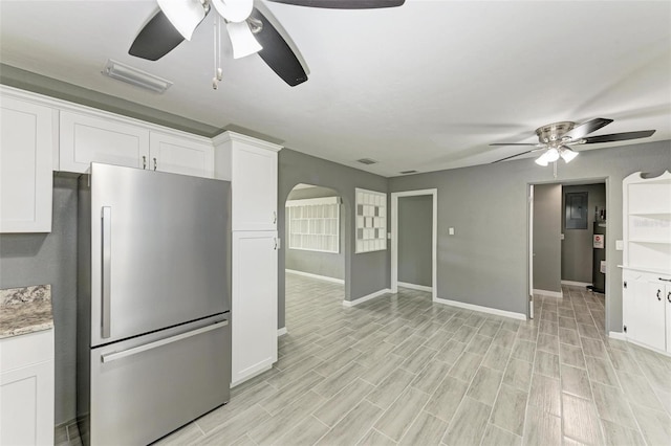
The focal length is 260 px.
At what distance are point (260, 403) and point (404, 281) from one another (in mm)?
4671

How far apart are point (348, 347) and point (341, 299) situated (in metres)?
1.98

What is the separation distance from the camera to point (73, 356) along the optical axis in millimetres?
2002

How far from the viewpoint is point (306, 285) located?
6402 millimetres

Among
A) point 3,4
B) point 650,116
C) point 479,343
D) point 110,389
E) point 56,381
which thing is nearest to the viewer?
point 3,4

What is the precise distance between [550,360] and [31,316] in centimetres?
450

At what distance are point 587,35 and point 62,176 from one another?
3.54 metres

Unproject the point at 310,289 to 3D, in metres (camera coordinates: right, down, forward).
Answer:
(-0.57, 1.55, 6.00)

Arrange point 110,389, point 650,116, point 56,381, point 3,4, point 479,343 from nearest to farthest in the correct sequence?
point 3,4
point 110,389
point 56,381
point 650,116
point 479,343

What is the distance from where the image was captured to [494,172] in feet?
14.2

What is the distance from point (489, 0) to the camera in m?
1.20

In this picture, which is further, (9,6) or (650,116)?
(650,116)

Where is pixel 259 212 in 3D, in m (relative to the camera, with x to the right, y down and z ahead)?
(-0.76, -0.11, 2.58)

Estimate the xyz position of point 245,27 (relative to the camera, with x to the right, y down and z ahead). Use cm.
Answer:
(-38, -82, 108)

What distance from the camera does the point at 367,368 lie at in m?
2.73

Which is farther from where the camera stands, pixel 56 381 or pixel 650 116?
pixel 650 116

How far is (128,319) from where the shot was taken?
5.47 feet

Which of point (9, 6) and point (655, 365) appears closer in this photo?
point (9, 6)

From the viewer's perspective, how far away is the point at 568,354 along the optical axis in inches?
117

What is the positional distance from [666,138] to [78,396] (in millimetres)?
6447

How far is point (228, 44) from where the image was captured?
150 centimetres

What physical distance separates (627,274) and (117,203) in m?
5.43

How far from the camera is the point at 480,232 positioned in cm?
447
